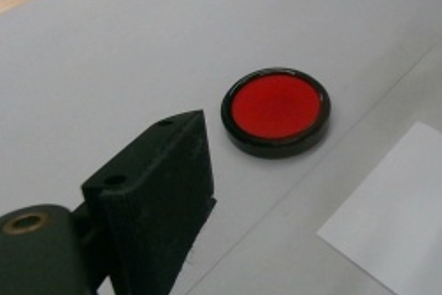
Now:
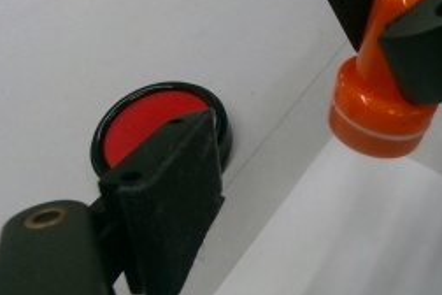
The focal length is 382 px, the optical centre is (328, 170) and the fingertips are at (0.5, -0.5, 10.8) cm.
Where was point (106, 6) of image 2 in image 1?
[217, 6]
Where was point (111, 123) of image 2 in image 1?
[233, 100]
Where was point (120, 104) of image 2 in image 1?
[238, 84]
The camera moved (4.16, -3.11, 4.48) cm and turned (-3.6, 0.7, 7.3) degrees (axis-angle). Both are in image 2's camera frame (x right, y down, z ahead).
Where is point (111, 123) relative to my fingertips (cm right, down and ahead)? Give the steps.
In image 1: (233, 100)
Lens distortion: small
Corrected for the turn = (233, 100) rotated by (3.6, -0.7, -7.3) degrees = (217, 88)
Parallax in x = 217 - 111 = 106 px
Pixels from centre = 217 - 328 = -111 px
Depth = (focal length × move right - pixels from centre × move ahead) / parallax = (382 × 4.16 - (-111) × 4.48) / 106 = (1589.12 - (-497.28)) / 106 = 2086.4 / 106 = 19.7 cm
Right of the camera = (x - centre x) × depth / focal length = (111 - 328) × 19.7 / 382 = -11.2 cm
Down from the camera = (y - centre y) × depth / focal length = (123 - 170) × 19.7 / 382 = -2.4 cm
Offset = (right, down, depth) - fingertips = (-11.2, -2.4, 19.7) - (0.5, -0.5, 10.8) = (-11.7, -1.9, 8.9) cm
Between the fingers? no
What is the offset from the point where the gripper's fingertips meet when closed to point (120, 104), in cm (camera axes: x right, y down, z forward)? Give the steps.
In image 1: (238, 84)
Lens distortion: small
Corrected for the turn = (238, 84) rotated by (3.6, -0.7, -7.3) degrees = (220, 71)
Parallax in x = 220 - 120 = 100 px
Pixels from centre = 220 - 328 = -108 px
Depth = (focal length × move right - pixels from centre × move ahead) / parallax = (382 × 4.16 - (-108) × 4.48) / 100 = (1589.12 - (-483.84)) / 100 = 2072.96 / 100 = 20.7 cm
Right of the camera = (x - centre x) × depth / focal length = (120 - 328) × 20.7 / 382 = -11.3 cm
Down from the camera = (y - centre y) × depth / focal length = (104 - 170) × 20.7 / 382 = -3.6 cm
Offset = (right, down, depth) - fingertips = (-11.3, -3.6, 20.7) - (0.5, -0.5, 10.8) = (-11.8, -3.1, 9.9) cm
Between the fingers? no
